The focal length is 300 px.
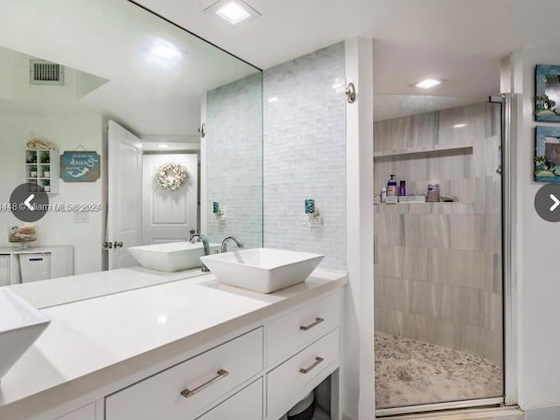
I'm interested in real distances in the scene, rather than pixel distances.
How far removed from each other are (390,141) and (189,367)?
2.66m

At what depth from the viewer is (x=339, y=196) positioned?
172 centimetres

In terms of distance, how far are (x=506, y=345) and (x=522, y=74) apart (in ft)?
5.33

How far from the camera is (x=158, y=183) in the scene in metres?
1.57

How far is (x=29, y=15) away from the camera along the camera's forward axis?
1.20m

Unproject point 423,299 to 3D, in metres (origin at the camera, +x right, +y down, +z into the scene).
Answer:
(1.31, 0.82, 2.72)

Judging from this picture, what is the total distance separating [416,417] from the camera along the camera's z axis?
1.77 m

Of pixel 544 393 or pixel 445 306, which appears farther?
pixel 445 306

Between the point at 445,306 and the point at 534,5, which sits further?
the point at 445,306

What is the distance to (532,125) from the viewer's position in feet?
5.72

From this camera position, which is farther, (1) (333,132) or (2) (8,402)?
(1) (333,132)

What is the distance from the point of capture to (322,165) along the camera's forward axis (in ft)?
5.88

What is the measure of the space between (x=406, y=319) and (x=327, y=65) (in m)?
2.32

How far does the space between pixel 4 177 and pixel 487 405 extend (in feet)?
8.84

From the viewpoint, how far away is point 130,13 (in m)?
1.43

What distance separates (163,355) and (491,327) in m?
2.57

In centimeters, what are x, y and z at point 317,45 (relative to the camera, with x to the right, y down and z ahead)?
(22, -95, 174)

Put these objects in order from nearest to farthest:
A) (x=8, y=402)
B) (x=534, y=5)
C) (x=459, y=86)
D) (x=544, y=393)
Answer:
(x=8, y=402) < (x=534, y=5) < (x=544, y=393) < (x=459, y=86)

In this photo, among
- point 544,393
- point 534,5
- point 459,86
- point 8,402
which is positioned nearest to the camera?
point 8,402

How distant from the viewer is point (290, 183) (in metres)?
1.95

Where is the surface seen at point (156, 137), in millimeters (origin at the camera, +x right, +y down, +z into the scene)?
(-634, -376, 1589)

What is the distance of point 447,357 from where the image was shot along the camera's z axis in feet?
8.09

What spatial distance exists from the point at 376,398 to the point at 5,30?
2.58m
